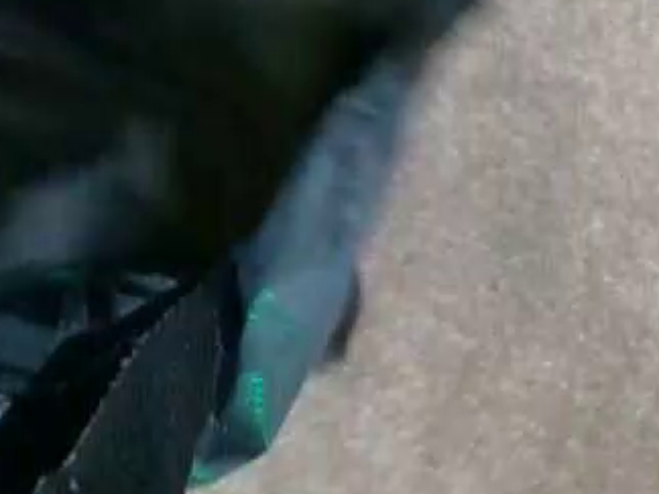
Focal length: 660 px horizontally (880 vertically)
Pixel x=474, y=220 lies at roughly 0.375 m from the camera.
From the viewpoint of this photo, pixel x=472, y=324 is 0.355 m away.
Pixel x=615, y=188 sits 0.367 m from the camera.
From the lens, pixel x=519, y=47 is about 0.406 m away.
